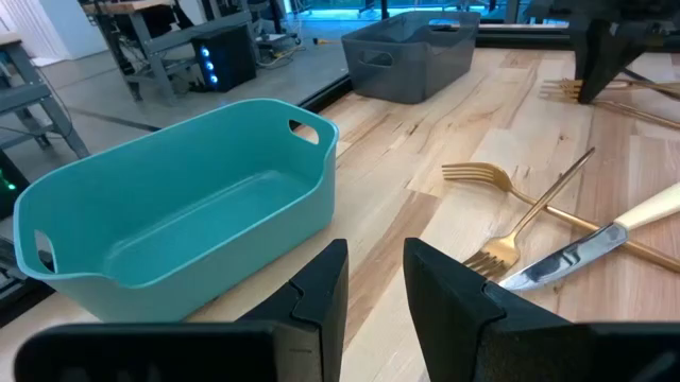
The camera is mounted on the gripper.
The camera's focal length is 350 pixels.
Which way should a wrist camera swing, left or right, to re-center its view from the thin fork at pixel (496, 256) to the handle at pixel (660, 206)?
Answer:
right
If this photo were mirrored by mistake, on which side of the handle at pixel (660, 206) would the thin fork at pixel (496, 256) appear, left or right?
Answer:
right
